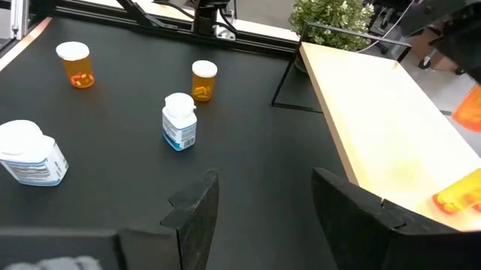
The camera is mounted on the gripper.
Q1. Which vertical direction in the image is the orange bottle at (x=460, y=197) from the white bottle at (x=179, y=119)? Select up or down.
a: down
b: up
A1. a: down

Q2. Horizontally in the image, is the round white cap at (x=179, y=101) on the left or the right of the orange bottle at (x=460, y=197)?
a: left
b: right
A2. a: left

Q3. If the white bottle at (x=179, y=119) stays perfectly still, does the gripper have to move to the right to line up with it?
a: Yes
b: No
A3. b: No

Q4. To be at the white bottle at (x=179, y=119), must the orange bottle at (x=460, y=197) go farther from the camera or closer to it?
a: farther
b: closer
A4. a: farther

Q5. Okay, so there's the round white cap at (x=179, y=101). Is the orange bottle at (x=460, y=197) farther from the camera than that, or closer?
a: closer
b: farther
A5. a: closer

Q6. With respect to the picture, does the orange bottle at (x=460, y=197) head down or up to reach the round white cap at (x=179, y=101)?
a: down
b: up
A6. b: up

